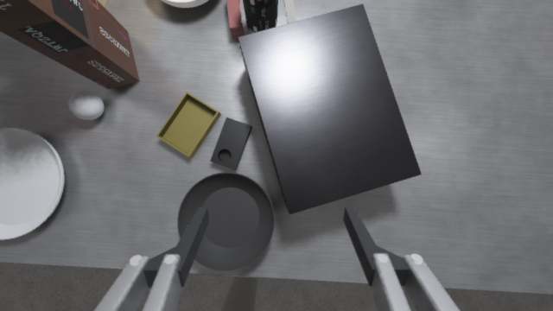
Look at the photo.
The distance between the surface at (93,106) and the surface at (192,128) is 14.2 centimetres.
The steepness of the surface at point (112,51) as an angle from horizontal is 90°.
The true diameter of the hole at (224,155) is 2.1 centimetres.
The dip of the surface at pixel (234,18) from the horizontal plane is 0°.
